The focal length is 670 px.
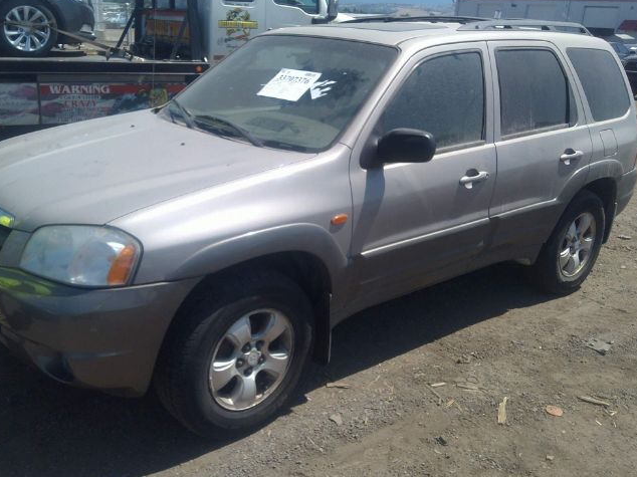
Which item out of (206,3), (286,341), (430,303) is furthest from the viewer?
(206,3)

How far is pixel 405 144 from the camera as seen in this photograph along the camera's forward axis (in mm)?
3202

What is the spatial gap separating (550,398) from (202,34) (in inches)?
271

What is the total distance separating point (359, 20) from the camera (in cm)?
496

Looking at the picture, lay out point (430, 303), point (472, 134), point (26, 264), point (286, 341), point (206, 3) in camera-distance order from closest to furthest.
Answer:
point (26, 264)
point (286, 341)
point (472, 134)
point (430, 303)
point (206, 3)

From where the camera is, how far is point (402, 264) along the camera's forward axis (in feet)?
11.9

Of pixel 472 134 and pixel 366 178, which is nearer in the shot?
pixel 366 178

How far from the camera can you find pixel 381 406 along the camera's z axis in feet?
11.5

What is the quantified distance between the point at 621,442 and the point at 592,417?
21cm

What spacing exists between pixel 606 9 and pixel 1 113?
4228 cm

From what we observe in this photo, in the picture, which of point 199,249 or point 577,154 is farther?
point 577,154

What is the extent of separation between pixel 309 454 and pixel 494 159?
201 centimetres

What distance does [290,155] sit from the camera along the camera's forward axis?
3.20m

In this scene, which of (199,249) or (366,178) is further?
(366,178)

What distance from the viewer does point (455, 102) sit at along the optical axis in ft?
12.6

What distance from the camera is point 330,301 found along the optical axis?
10.8 ft

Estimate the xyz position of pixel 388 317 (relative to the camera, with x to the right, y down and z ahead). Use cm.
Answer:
(47, 53, 452)

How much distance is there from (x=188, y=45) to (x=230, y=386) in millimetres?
6845

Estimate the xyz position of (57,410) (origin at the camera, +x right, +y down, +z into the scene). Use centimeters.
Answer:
(-127, 84, 322)

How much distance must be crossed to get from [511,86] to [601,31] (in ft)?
131

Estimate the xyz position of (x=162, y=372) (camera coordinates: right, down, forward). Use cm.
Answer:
(-66, 56, 281)

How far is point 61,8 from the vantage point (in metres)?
7.96

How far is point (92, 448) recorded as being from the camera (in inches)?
118
